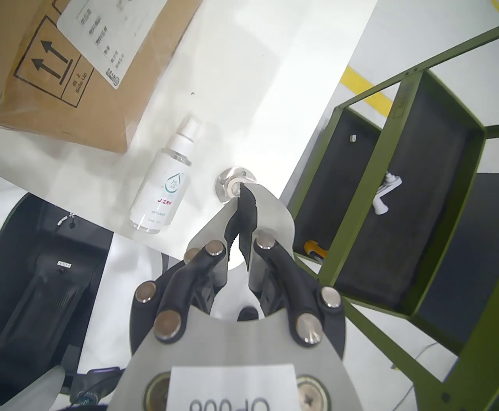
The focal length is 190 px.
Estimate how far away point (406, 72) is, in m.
0.475
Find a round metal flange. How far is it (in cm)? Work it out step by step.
Position in the image: (227, 183)
Opposite edges: (216, 195), (247, 169)
Size in pixels = √((247 - 216)² + (195 - 169)²) = 40 px
True size ≈ 5.3 cm
Distance = focal length × true size / size in pixels = 190 × 5.3 / 40 = 25.2 cm
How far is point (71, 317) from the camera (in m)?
0.556
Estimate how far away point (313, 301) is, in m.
0.066
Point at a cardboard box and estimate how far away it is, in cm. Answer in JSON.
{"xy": [75, 106], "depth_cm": 12.3}
